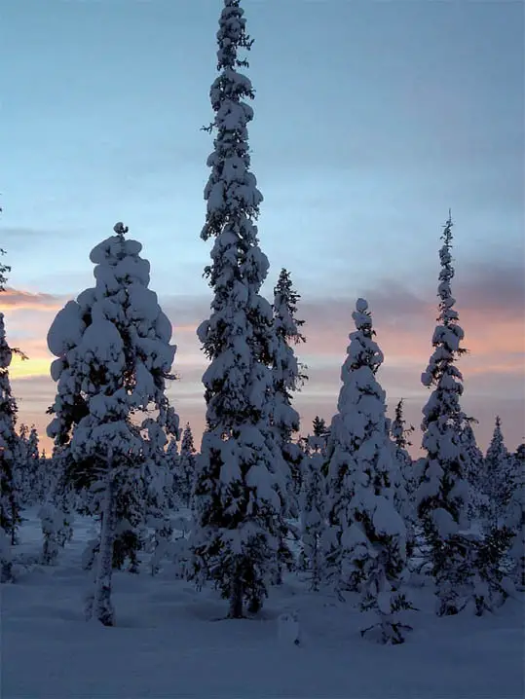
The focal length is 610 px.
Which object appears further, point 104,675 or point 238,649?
point 238,649

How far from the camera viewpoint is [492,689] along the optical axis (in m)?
15.9

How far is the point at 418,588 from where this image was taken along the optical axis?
122 feet

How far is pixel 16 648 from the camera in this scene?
1558cm

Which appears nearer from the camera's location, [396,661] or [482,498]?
[396,661]

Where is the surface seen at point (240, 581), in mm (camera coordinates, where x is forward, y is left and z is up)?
(21531, 791, -8198)

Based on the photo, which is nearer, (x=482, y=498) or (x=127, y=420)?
(x=127, y=420)

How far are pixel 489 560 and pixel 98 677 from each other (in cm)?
1743

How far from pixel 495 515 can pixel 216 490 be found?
212ft

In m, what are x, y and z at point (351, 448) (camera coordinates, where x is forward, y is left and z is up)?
(22.20, -3.23, -3.60)

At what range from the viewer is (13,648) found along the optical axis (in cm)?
1556

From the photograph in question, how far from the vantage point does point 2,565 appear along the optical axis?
31.0m

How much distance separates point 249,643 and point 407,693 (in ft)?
18.3

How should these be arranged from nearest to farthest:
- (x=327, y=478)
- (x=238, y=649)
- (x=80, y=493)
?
(x=238, y=649) < (x=80, y=493) < (x=327, y=478)

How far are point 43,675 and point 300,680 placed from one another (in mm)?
6090

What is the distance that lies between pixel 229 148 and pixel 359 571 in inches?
624

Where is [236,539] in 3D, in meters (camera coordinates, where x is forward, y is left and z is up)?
(20.45, 0.88, -6.38)

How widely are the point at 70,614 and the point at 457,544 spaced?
626 inches

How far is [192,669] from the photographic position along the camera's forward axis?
14977 millimetres

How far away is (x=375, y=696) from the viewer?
47.1 feet

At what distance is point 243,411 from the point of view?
72.0ft

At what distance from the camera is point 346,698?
553 inches

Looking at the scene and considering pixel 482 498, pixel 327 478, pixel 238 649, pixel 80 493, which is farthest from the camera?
pixel 482 498
